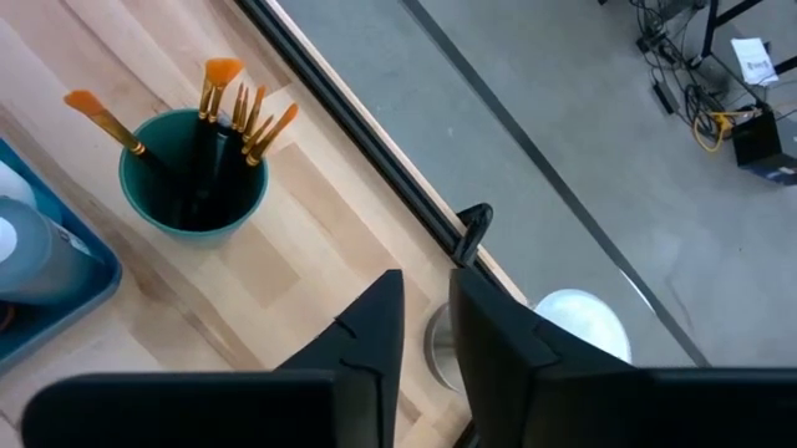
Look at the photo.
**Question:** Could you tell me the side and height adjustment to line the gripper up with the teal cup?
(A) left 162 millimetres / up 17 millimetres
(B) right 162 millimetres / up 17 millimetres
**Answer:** A

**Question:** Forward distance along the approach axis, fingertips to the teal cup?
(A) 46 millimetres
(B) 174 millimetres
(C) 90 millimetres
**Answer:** B

